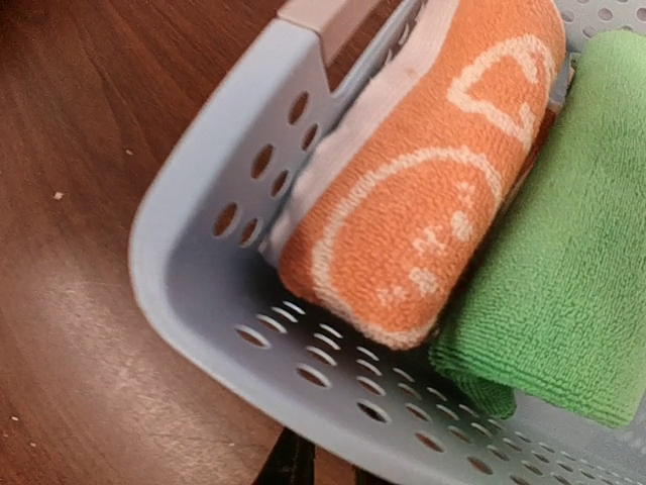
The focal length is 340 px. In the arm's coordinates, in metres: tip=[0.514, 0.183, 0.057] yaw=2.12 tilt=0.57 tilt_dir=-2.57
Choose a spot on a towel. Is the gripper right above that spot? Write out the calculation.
Towel: at (380, 252)
Spot straight below the gripper: (334, 388)
Offset right in the image ≈ 0.011 m
Offset up in the image ≈ 0.048 m
Image right, in the arm's axes = (cos(yaw), sin(yaw)) = (cos(2.12), sin(2.12)) = (-0.522, 0.853)
Image up, in the arm's axes = (-sin(yaw), cos(yaw)) = (-0.853, -0.522)
Move = offset right × image right + offset up × image up = 0.011 × (-0.522, 0.853) + 0.048 × (-0.853, -0.522) = (-0.047, -0.016) m
Goal = tip + move = (0.514, 0.183) + (-0.047, -0.016) = (0.467, 0.167) m
Length of the move = √((-0.047)² + (-0.016)²) = 0.050 m
Lined up (within 0.02 m)? 0.050 ≥ 0.02, so no
